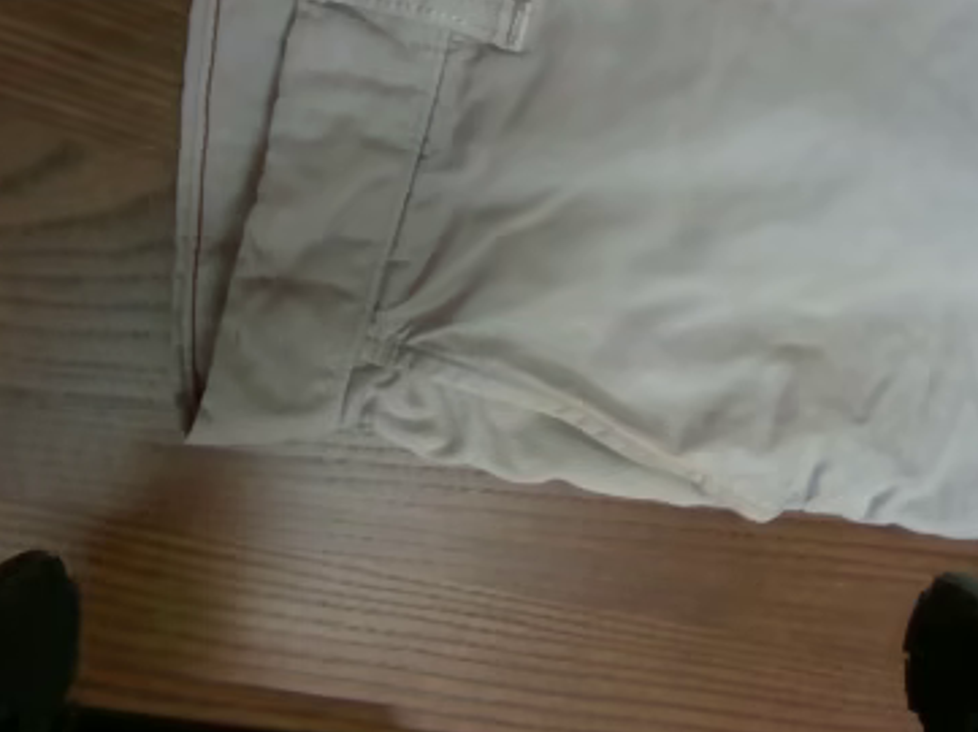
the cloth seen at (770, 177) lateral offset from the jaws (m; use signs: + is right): 0.08
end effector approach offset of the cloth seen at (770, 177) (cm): 17
